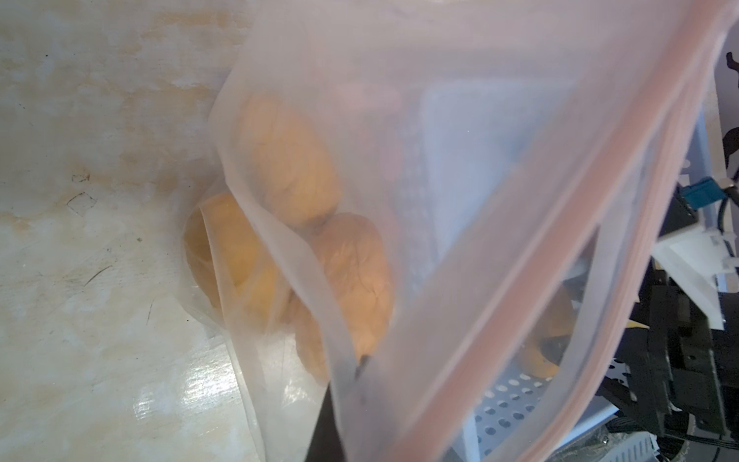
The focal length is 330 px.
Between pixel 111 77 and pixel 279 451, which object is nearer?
pixel 111 77

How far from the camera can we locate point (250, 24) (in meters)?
0.237

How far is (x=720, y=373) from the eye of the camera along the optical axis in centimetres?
23.0

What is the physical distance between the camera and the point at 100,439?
0.213 metres

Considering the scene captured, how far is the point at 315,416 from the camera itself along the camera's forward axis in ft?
0.851

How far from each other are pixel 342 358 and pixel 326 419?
0.021m

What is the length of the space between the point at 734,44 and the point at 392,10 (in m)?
0.632

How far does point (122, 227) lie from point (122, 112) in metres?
0.072

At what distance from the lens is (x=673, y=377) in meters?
0.233

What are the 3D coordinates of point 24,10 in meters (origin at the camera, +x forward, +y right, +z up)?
(0.180, -0.215, 0.128)

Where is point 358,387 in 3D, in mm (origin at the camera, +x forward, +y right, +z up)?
(85, -3, -35)

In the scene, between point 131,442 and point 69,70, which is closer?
point 69,70

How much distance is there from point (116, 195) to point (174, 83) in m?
0.081

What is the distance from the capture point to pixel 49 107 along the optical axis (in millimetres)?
189

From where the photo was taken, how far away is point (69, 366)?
0.203m

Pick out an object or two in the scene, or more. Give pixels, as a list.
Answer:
- bag (436, 166)

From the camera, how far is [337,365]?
9.6 centimetres

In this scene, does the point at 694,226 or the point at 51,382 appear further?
the point at 694,226
